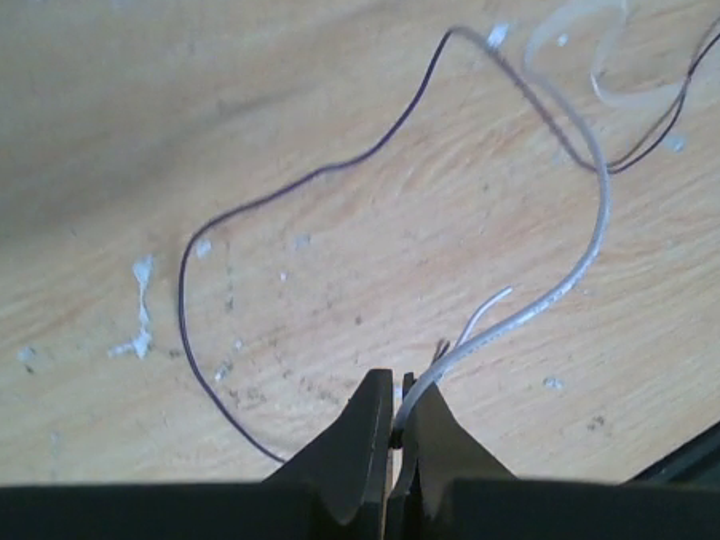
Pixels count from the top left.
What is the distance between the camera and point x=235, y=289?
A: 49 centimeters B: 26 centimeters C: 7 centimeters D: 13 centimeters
B
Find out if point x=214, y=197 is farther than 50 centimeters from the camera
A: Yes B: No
B
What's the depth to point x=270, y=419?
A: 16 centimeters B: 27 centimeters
B
